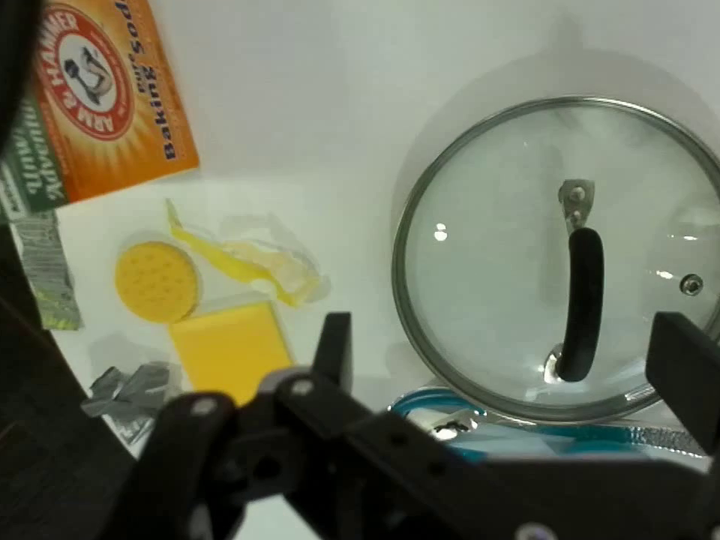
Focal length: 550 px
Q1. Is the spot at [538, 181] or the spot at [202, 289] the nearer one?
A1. The spot at [538, 181]

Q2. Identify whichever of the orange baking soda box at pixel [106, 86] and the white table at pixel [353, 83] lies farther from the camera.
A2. The white table

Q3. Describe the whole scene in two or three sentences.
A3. A white surface holds a round glass lid with a black handle on the right and an orange Arm & Hammer baking soda box at the upper left. Between them are a round yellow item, a yellow square and a crumpled piece of yellow and clear material, with some silvery wrappers near the left edge. Black gripper parts cover much of the bottom of the view.

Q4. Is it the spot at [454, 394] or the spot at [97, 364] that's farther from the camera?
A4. The spot at [97, 364]

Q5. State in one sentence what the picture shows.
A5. A black gripper is held over a white surface with a glass lid, a baking soda box and several small yellow items on it.

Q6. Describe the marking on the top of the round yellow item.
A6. Small dimple-like spots

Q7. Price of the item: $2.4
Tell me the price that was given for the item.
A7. $2.4

